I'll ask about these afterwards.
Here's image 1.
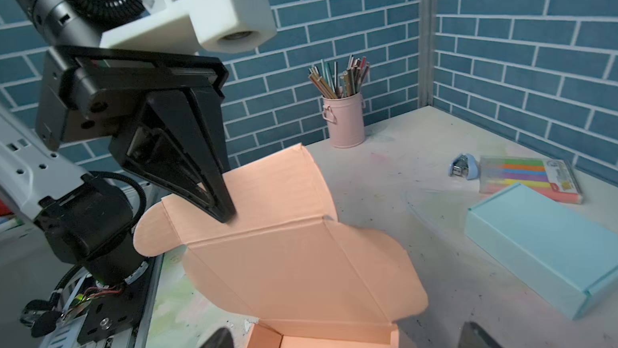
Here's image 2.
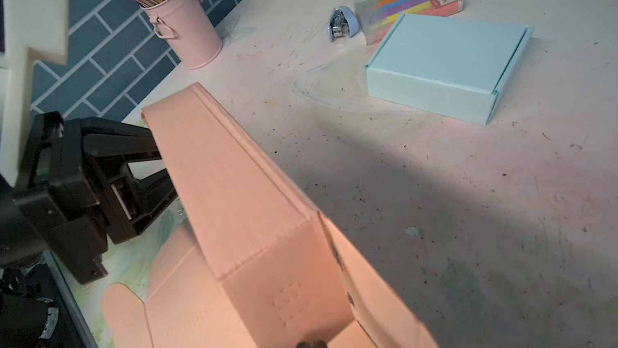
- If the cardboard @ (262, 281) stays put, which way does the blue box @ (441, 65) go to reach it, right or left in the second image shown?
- Left
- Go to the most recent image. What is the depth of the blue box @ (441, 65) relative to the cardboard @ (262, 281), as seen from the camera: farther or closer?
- Farther
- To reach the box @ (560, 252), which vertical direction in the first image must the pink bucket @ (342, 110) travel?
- Down
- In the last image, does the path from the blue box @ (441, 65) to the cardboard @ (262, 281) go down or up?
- Down
